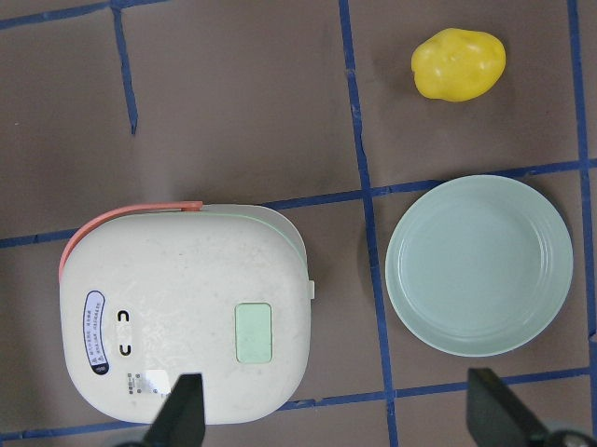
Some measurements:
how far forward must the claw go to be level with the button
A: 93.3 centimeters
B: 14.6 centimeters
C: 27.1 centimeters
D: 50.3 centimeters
B
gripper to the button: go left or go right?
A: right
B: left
B
